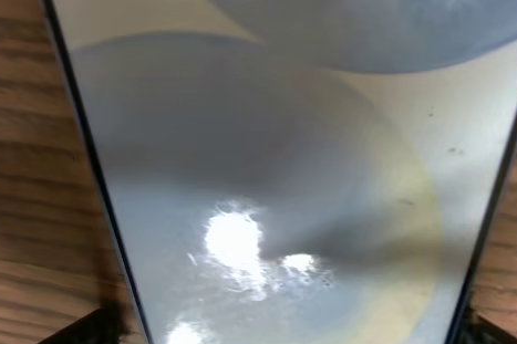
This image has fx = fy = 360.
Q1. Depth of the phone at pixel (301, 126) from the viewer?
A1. That's 69 mm.

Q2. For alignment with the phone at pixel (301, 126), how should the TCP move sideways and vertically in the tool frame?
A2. Move 7 mm right and 54 mm up to align with the phone at pixel (301, 126).

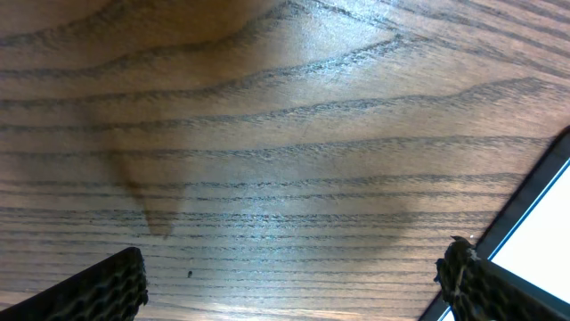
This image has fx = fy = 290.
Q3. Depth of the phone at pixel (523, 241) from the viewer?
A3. That's 124 mm.

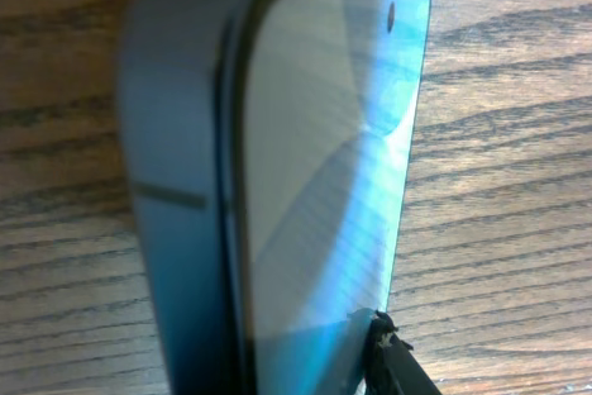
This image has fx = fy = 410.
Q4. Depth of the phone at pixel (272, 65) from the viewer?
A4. That's 71 mm.

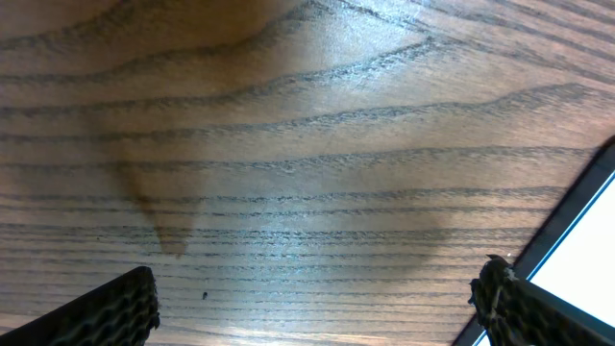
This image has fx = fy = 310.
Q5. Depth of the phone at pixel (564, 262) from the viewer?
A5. That's 124 mm.

